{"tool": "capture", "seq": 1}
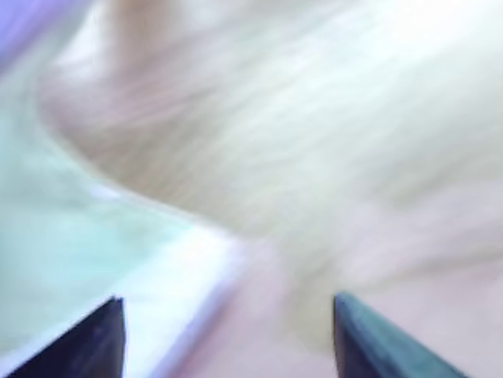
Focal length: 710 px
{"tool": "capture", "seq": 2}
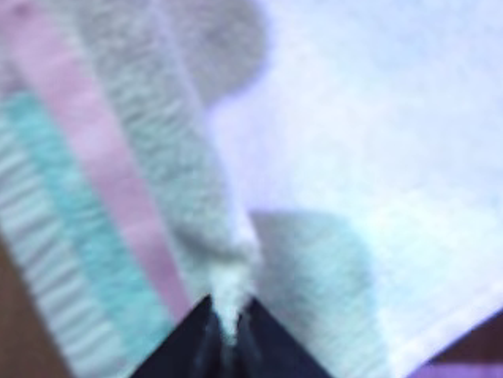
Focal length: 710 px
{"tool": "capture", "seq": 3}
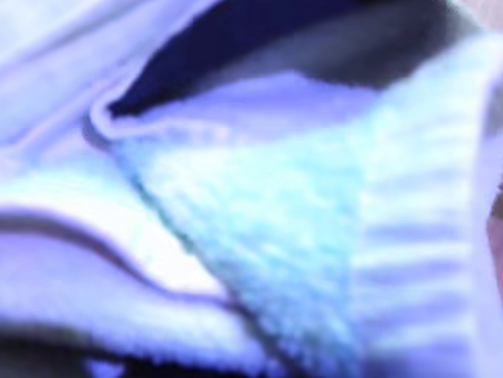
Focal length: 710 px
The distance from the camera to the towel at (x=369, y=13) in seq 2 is 166mm.
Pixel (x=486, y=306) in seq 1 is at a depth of 268mm.
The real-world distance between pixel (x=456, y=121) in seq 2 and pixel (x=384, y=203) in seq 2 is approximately 25mm.
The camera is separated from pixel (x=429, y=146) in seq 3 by 89mm.
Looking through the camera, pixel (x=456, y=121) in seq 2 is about 167mm away.
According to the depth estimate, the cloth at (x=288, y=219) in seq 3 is 96mm from the camera.
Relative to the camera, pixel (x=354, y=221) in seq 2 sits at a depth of 166mm.
